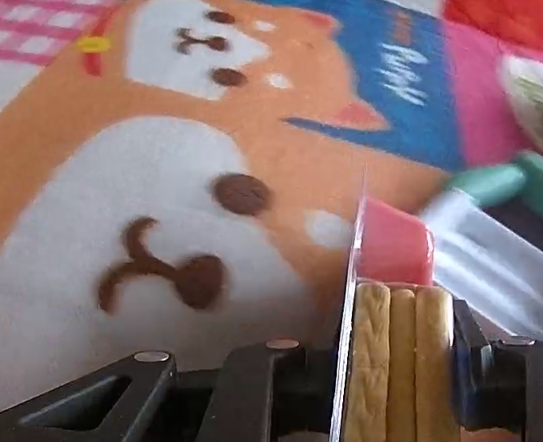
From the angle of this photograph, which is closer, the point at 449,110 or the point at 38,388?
the point at 38,388

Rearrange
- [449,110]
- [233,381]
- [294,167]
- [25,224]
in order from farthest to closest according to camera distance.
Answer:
[449,110] > [294,167] > [25,224] > [233,381]

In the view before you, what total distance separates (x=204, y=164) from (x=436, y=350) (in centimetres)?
13.1

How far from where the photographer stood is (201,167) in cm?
21.7

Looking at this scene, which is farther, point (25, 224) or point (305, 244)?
point (305, 244)

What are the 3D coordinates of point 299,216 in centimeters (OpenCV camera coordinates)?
(1.0, -0.2, 21.0)

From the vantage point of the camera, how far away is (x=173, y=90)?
0.251m

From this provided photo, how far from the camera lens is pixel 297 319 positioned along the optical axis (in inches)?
6.94

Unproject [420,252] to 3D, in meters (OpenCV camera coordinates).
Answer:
(0.035, 0.008, 0.138)

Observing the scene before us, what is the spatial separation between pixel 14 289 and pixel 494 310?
14.6 centimetres

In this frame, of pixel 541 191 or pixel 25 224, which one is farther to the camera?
pixel 541 191

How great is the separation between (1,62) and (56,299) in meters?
0.145

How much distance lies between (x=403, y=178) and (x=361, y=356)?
145 mm

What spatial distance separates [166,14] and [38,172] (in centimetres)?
14.4

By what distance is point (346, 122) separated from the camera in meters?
0.261

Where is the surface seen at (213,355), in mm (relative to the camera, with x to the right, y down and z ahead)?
(-17, 36, 160)

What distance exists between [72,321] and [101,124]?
94mm

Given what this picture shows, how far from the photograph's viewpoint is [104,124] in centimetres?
22.6

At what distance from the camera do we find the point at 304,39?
31.4 cm

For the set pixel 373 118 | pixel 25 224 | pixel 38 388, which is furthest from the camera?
pixel 373 118

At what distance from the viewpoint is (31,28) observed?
0.278 m

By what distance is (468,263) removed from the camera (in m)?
0.198

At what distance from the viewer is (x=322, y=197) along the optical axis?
0.219 m
